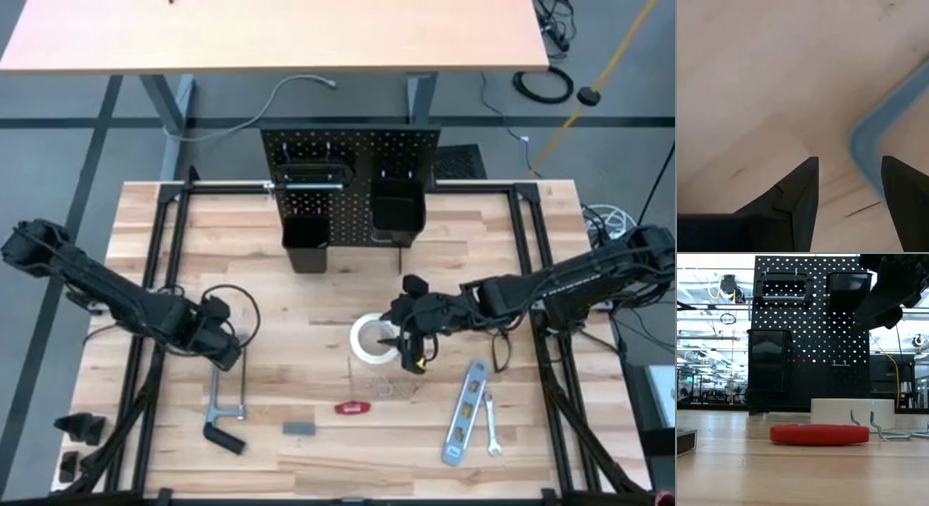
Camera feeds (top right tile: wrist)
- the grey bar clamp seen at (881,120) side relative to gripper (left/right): right
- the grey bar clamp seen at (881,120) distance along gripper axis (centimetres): 2
